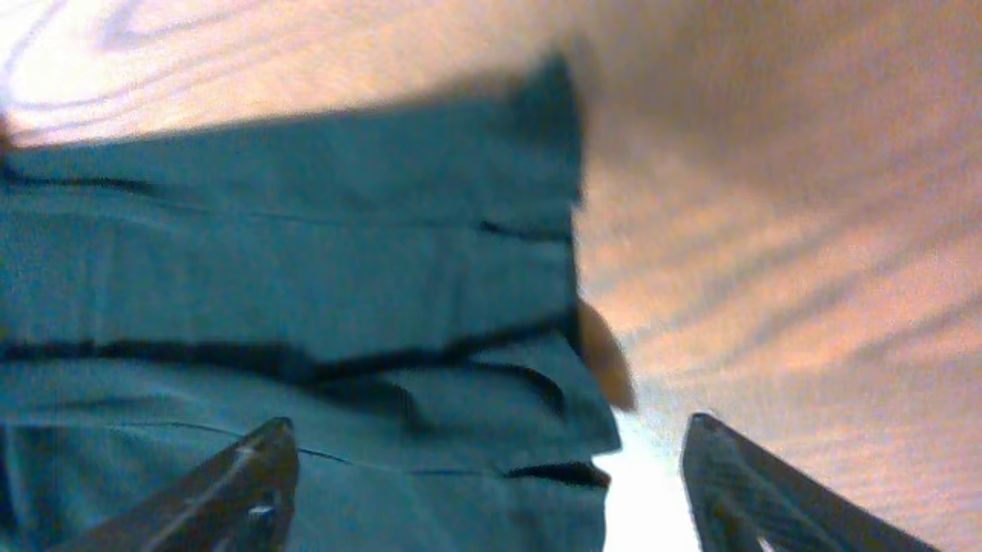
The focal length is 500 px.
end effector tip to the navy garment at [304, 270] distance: 0.187 m
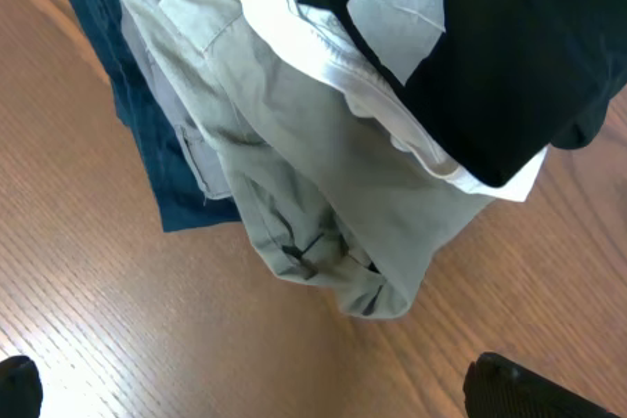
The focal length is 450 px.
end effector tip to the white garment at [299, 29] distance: 0.191 m
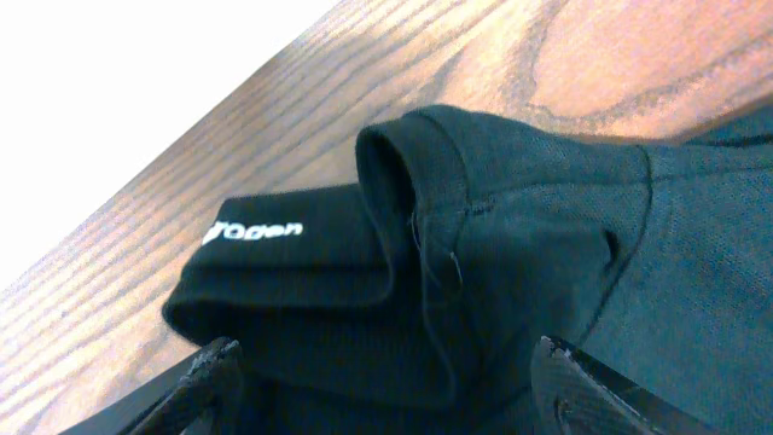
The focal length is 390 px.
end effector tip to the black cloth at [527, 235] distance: 0.056 m
